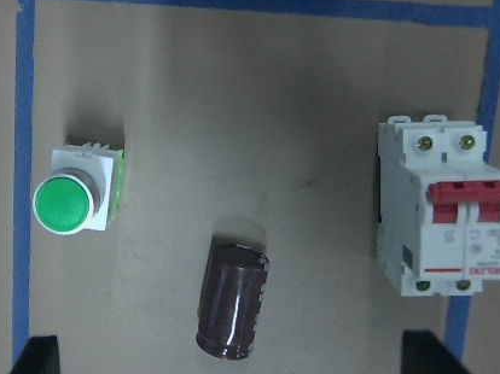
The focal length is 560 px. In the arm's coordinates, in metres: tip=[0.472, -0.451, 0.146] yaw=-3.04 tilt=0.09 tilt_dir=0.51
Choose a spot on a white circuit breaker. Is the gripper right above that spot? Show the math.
White circuit breaker: pixel (446, 203)
Going straight down, the gripper lands at: (227, 217)
Error right in the picture ≈ 0.086 m
Error up in the picture ≈ 0.025 m
Picture right, in the arm's axes = (cos(yaw), sin(yaw)) = (cos(-3.04), sin(-3.04)) = (-0.995, -0.101)
Picture up, in the arm's axes = (-sin(yaw), cos(yaw)) = (0.101, -0.995)
Move = error right × picture right + error up × picture up = 0.086 × (-0.995, -0.101) + 0.025 × (0.101, -0.995) = (-0.083, -0.034) m
New position = tip + move = (0.472, -0.451) + (-0.083, -0.034) = (0.389, -0.485) m
Length of the move = √((-0.083)² + (-0.034)²) = 0.090 m
Lined up (within 0.02 m)? 0.090 ≥ 0.02, so no
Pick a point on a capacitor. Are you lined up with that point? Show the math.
Capacitor: pixel (236, 269)
Going straight down, the gripper lands at: (227, 217)
Error right in the picture ≈ 0.004 m
Error up in the picture ≈ -0.020 m
Picture right, in the arm's axes = (cos(yaw), sin(yaw)) = (cos(-3.04), sin(-3.04)) = (-0.995, -0.101)
Picture up, in the arm's axes = (-sin(yaw), cos(yaw)) = (0.101, -0.995)
Move = error right × picture right + error up × picture up = 0.004 × (-0.995, -0.101) + (-0.020) × (0.101, -0.995) = (-0.006, 0.019) m
New position = tip + move = (0.472, -0.451) + (-0.006, 0.019) = (0.466, -0.432) m
Length of the move = √((-0.006)² + 0.019²) = 0.01992 m
Lined up (within 0.02 m)? 0.01992 < 0.02, so yes
